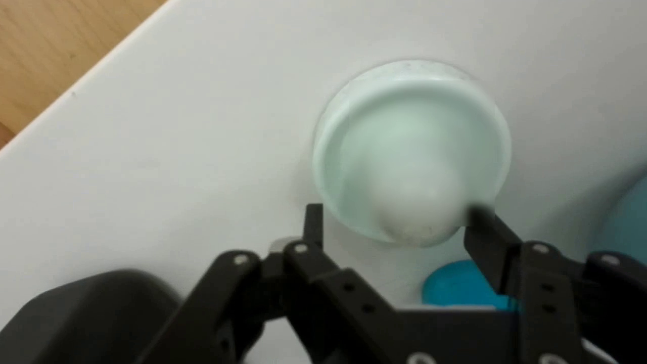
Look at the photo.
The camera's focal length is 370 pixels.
object width the upright knob (millimeters): 108
